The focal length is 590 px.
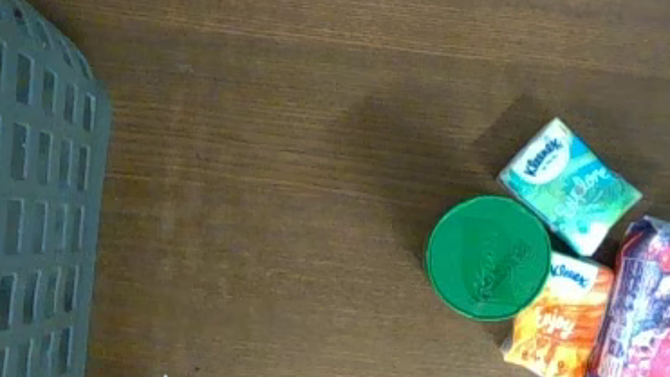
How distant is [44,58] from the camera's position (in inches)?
13.02

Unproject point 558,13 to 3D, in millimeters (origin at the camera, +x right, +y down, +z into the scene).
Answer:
(151, -118, 390)

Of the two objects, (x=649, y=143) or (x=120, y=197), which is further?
(x=120, y=197)

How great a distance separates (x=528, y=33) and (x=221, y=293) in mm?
271

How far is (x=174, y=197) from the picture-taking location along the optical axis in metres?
0.41

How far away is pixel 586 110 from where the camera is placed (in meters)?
0.38

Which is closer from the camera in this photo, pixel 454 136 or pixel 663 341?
pixel 663 341

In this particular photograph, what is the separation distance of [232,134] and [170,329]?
0.456 ft

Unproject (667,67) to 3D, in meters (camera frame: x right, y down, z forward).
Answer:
(0.222, -0.081, 0.377)

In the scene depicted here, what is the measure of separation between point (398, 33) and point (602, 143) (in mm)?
156

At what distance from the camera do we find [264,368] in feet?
1.29

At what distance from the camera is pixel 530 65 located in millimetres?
389

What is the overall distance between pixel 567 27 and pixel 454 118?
0.10m

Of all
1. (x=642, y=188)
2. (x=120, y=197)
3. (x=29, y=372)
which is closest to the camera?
(x=29, y=372)

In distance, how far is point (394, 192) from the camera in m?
0.39

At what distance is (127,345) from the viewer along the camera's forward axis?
408 mm

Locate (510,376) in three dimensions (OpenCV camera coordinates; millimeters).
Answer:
(116, 124, 371)

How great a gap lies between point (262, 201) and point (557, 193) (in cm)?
19.3

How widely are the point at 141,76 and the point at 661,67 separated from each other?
13.90 inches

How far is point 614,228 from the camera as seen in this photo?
1.214 ft

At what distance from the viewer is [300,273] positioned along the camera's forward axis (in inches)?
15.61

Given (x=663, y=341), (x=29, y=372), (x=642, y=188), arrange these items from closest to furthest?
(x=663, y=341)
(x=29, y=372)
(x=642, y=188)

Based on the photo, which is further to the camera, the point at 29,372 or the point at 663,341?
the point at 29,372
